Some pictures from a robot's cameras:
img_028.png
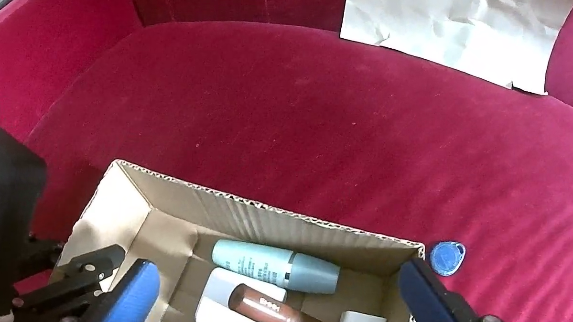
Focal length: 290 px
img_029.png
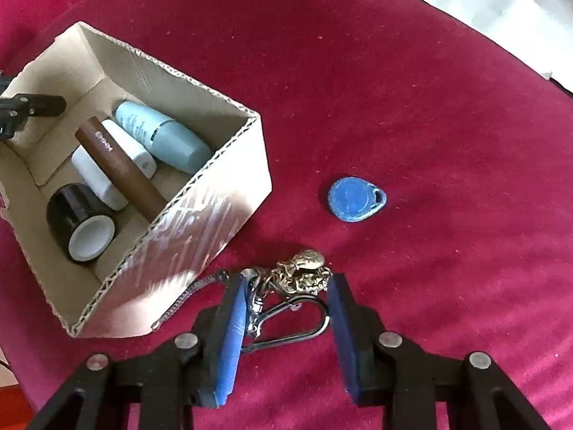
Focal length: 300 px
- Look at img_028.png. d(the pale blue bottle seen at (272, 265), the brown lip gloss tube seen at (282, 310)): 1.4 inches
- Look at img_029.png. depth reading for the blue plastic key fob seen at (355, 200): 6.6 inches
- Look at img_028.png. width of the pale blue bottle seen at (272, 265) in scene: 1.0 inches
